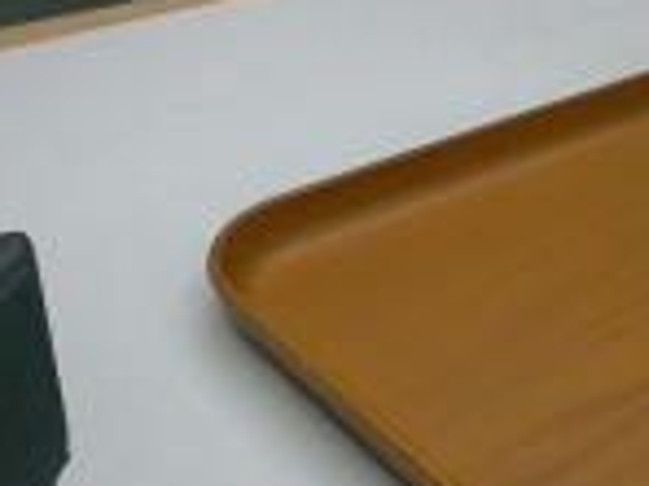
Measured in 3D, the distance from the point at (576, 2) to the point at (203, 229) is 0.257 meters.
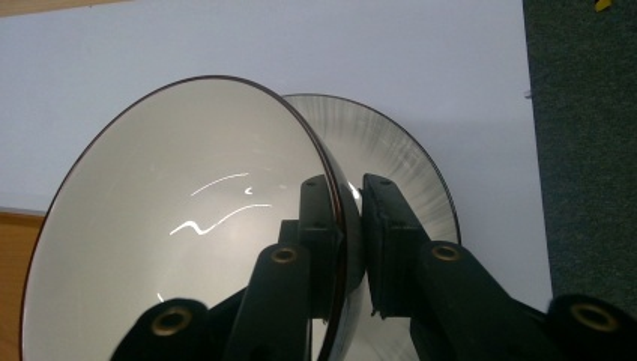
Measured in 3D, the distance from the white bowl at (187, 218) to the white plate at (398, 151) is 0.118 meters.
